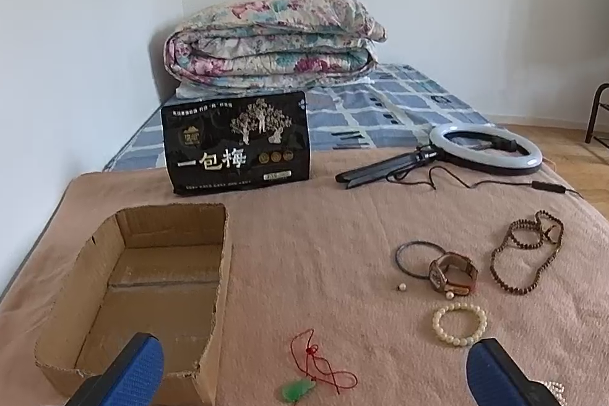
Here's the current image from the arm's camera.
> Which object lies further away from the lens, the folded quilt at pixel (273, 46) or the empty cardboard box?
the folded quilt
> How wide is the black snack bag, so I know how far to open the claw (m)?
0.156 m
> Which one is more in the foreground, the black snack bag or the brown-strap watch?
the brown-strap watch
> How long is the black snack bag from one end to the other (m)?
0.239 m
> Tell me the distance between the folded quilt and the empty cardboard box at pixel (149, 288). Use m.
1.006 m
